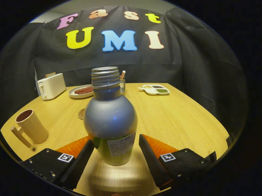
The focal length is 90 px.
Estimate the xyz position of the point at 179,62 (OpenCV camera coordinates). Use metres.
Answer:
(0.499, -0.399, 0.725)

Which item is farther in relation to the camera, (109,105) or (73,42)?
(73,42)

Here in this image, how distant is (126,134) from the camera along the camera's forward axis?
0.286ft

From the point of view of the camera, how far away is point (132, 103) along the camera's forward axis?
1.284 feet

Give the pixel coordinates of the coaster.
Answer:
[81,114]

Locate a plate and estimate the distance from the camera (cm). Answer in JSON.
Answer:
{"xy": [81, 95], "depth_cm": 43.0}

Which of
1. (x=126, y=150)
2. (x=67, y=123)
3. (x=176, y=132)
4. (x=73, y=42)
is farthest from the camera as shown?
(x=73, y=42)

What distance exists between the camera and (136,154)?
6.18 inches

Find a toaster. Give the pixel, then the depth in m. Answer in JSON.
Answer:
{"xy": [52, 86], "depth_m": 0.442}

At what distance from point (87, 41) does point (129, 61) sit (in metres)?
0.525

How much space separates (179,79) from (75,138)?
94.3cm

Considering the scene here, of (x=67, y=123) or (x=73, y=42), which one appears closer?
(x=67, y=123)

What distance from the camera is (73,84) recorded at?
845 millimetres

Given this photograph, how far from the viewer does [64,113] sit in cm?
30.3

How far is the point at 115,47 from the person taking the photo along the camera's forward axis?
0.737 meters

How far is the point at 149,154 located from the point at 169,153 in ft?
0.085

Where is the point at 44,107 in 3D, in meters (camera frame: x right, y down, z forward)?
(-0.517, 0.063, 0.348)

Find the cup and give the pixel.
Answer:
(31,126)

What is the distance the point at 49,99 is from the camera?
0.437 meters

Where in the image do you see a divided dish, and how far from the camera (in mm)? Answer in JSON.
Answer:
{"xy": [154, 89], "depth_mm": 522}

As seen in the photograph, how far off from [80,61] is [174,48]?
98.7 cm

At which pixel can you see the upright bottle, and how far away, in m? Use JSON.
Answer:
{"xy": [110, 119], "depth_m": 0.079}

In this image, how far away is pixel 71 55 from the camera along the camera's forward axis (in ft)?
2.330
